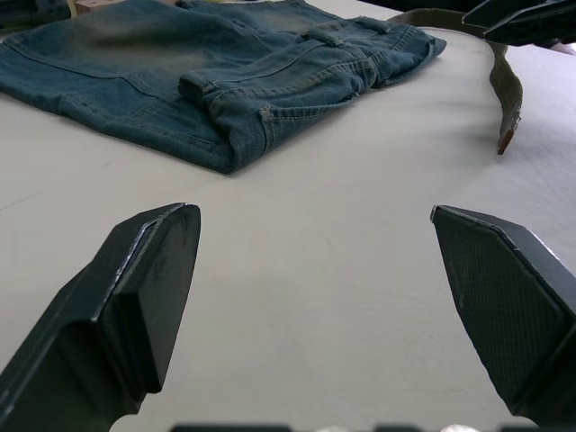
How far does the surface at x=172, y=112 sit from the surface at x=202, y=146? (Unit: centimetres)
6.0 centimetres
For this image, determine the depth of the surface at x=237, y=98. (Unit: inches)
11.6 inches
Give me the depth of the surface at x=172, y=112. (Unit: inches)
12.2 inches
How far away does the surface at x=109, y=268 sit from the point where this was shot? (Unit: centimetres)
6.2 centimetres
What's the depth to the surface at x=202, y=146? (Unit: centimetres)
27.8 centimetres
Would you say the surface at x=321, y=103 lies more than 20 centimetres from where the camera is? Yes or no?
yes
